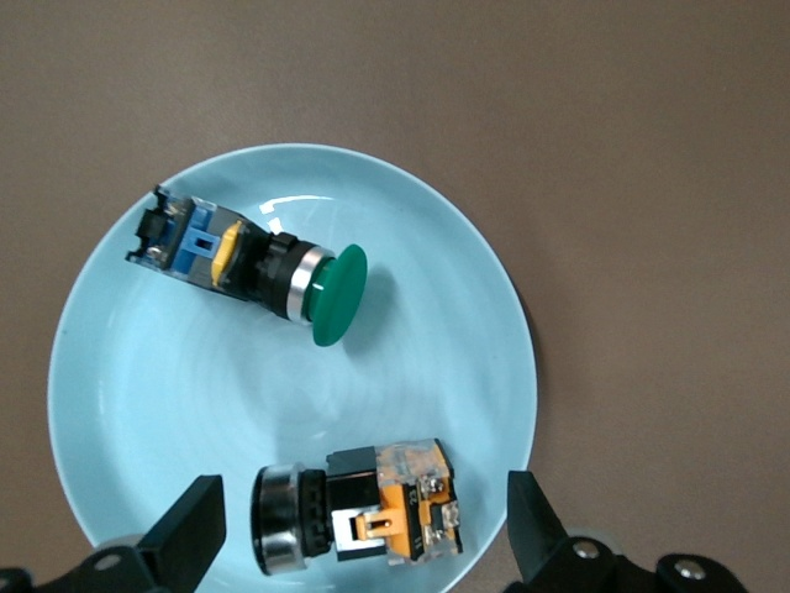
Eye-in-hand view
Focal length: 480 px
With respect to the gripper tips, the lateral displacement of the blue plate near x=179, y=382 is 8 cm to the left.
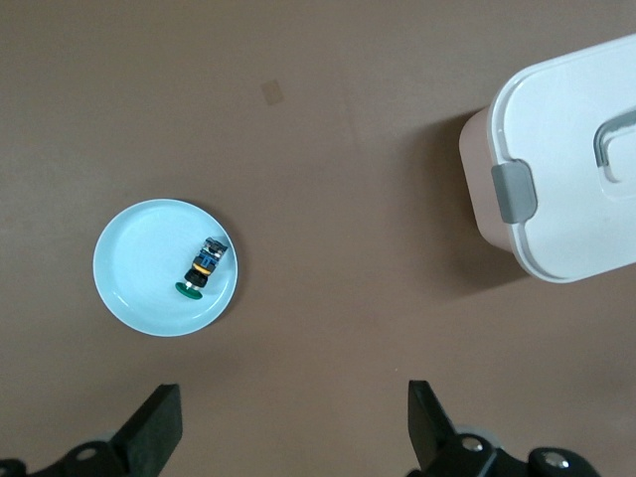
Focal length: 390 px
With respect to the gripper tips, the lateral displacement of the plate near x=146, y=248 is 23 cm to the left.
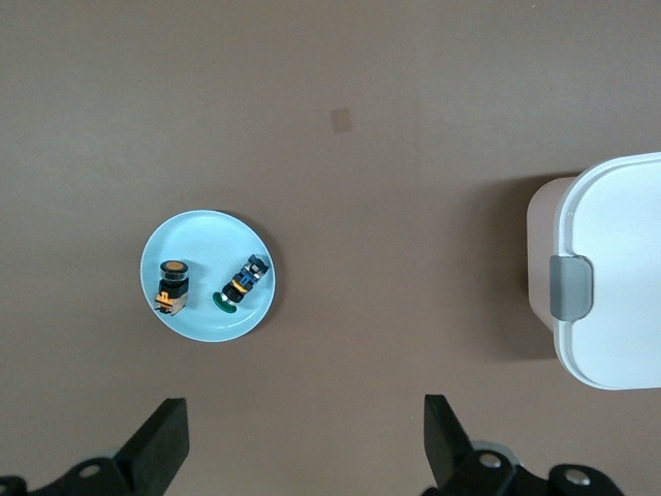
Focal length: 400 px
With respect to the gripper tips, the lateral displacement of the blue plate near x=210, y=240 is 16 cm to the left.
